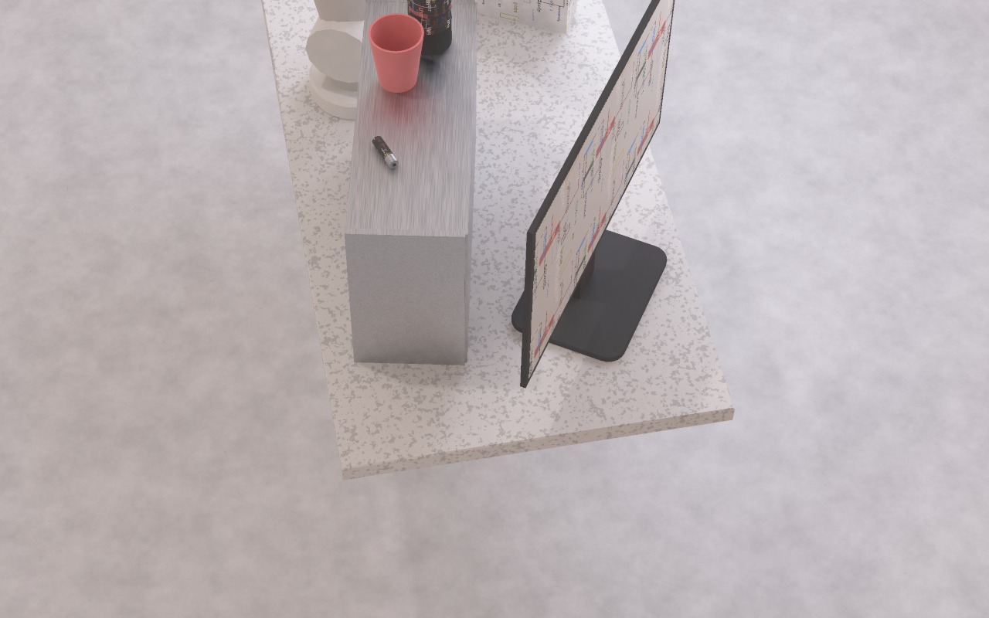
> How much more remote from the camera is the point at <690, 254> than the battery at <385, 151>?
3.5 ft
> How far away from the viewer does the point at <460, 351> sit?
8.7 ft
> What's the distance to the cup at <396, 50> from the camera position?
8.5 ft
